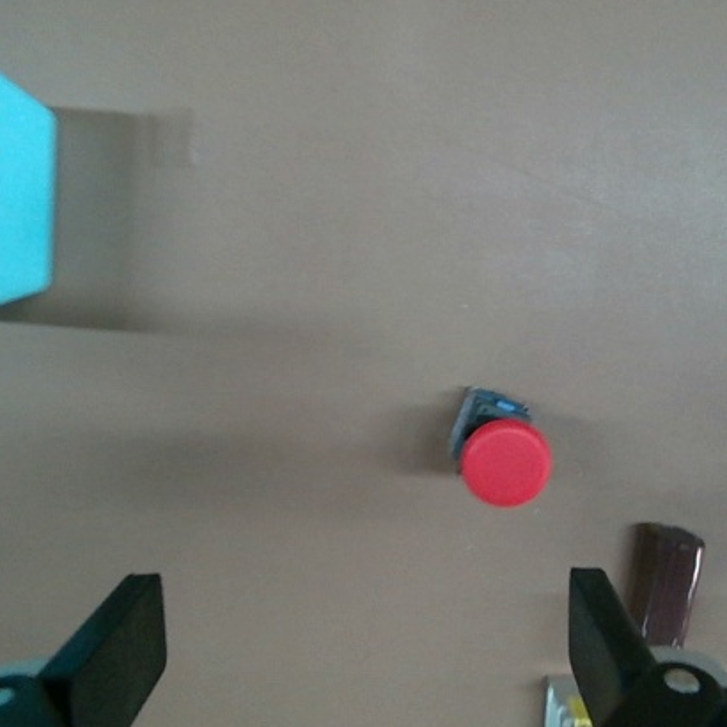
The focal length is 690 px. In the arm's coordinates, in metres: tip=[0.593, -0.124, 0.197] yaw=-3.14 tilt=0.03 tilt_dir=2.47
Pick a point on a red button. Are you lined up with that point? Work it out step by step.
Red button: pixel (508, 460)
Going straight down, the gripper lands at: (384, 401)
Gap right in the picture ≈ 0.056 m
Gap up in the picture ≈ -0.014 m
Picture right, in the arm's axes = (cos(yaw), sin(yaw)) = (cos(-3.14), sin(-3.14)) = (-1.000, -0.002)
Picture up, in the arm's axes = (-sin(yaw), cos(yaw)) = (0.002, -1.000)
Move = gap right * picture right + gap up * picture up = 0.056 * (-1.000, -0.002) + (-0.014) * (0.002, -1.000) = (-0.056, 0.014) m
New position = tip + move = (0.593, -0.124) + (-0.056, 0.014) = (0.537, -0.110) m
Length of the move = sqrt((-0.056)^2 + 0.014^2) = 0.058 m
Lined up (within 0.02 m)? 0.058 >= 0.02, so no
